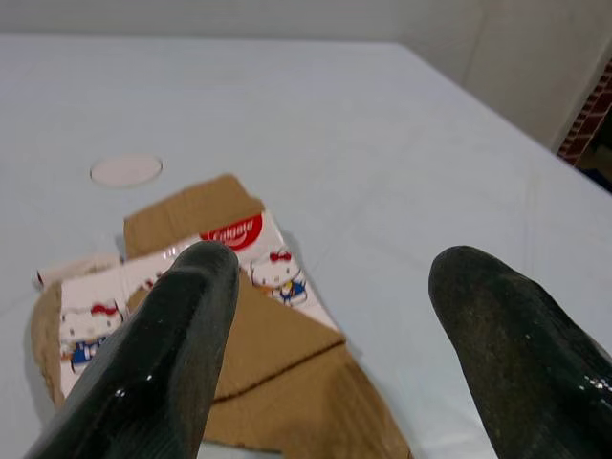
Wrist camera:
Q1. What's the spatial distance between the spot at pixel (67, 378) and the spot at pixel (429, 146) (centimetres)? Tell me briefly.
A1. Approximately 32.5cm.

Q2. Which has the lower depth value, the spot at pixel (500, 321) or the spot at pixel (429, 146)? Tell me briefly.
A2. That's the spot at pixel (500, 321).

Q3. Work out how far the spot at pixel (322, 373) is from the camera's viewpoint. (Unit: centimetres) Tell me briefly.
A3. The spot at pixel (322, 373) sits about 16.8cm away.

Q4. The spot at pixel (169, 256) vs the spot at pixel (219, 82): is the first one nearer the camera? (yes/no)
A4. yes

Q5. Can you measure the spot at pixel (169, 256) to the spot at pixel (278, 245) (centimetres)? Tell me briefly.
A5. ~5.8cm

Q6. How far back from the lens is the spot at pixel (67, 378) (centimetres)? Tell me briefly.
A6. Looks like 15.2cm.

